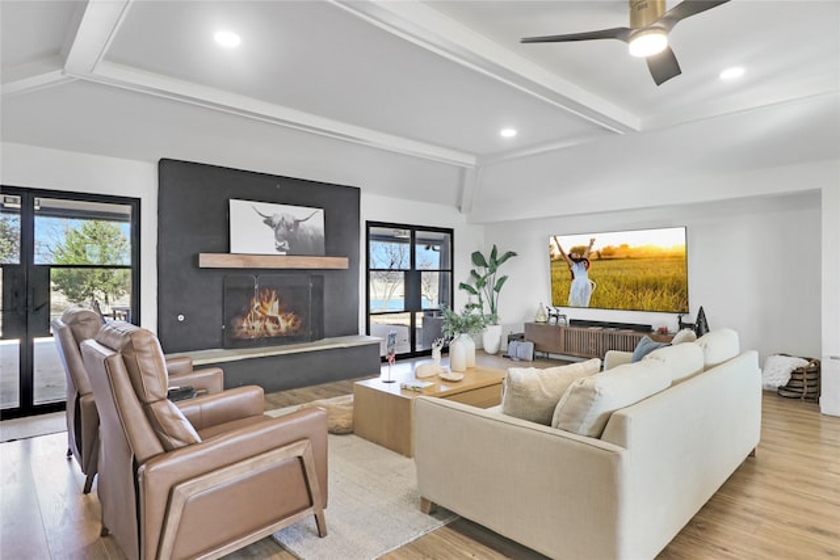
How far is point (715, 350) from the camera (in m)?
3.303
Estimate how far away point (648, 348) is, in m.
3.692
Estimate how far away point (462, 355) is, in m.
4.512
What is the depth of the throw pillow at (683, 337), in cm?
376.4
